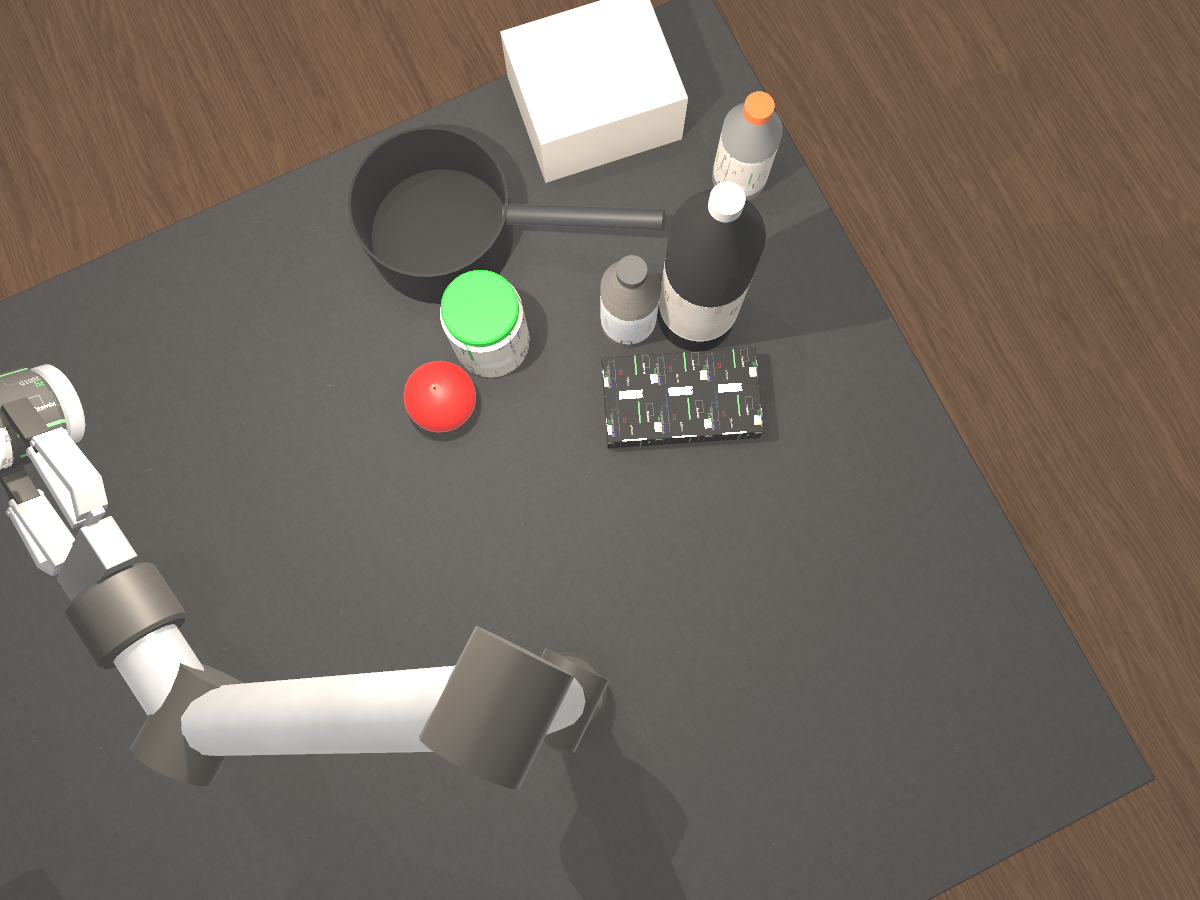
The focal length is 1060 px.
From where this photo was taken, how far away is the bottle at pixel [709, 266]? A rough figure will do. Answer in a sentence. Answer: It's 95cm away.
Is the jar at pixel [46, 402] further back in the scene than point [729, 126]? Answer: no
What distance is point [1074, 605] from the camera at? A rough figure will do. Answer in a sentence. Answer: I'd estimate 181cm.
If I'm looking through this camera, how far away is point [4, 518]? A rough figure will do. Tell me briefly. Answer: Roughly 116cm.
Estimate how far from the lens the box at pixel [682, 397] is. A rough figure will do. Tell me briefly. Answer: 114cm from the camera.
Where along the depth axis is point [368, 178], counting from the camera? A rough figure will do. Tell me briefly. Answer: About 116cm from the camera.
